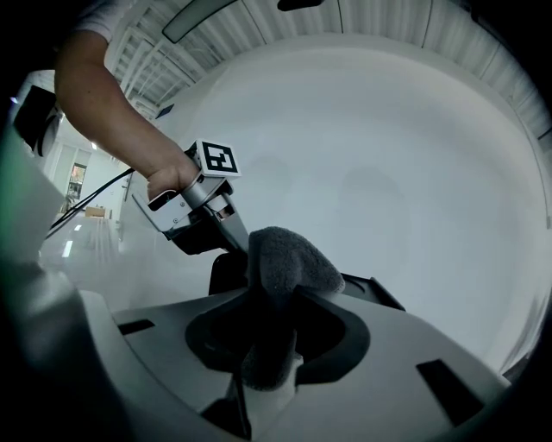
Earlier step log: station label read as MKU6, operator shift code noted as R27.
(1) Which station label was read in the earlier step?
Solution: The station label was read as MKU6.
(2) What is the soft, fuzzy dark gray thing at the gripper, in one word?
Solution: Cloth
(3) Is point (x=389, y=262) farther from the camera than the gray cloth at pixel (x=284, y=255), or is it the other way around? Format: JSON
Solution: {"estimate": "point (x=389, y=262)"}
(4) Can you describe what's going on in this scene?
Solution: A person's bare arm reaches in from the upper left, holding a gripper device with a black-and-white marker on it. Dark gripper jaws in the foreground have a fuzzy gray item between them, in front of a large, smooth white surface. The view is a round fisheye image with dark corners, and a bright indoor space shows on the left.
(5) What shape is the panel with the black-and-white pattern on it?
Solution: Flat and square
